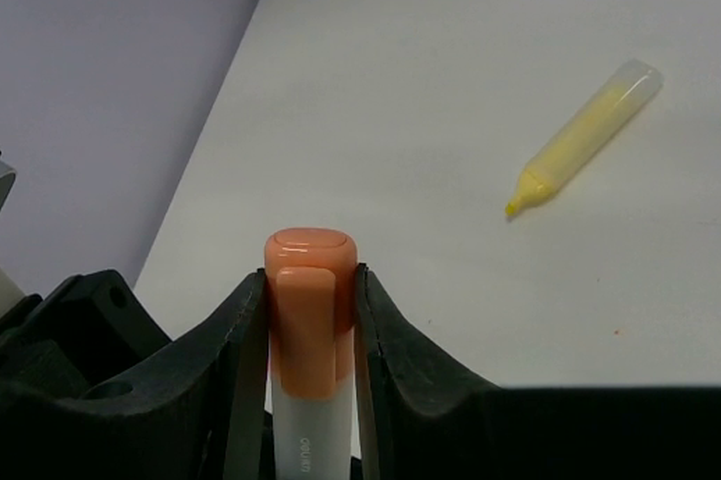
- Let me know the length of the yellow marker pen at (638, 81). Tell me briefly.
- Around 103 millimeters, longest side.
- How wide is the yellow marker pen at (638, 81) from the gripper's point of view? Tell me briefly.
- Just about 20 millimeters.
- Is the orange marker at (309, 262) nearer the camera than the yellow marker pen at (638, 81), or is it the reverse? Answer in a sentence.
- It looks like the orange marker is nearer.
- From the yellow marker pen at (638, 81), how far is the orange marker at (309, 262)? Tell me briefly.
- Roughly 230 millimeters in a straight line.
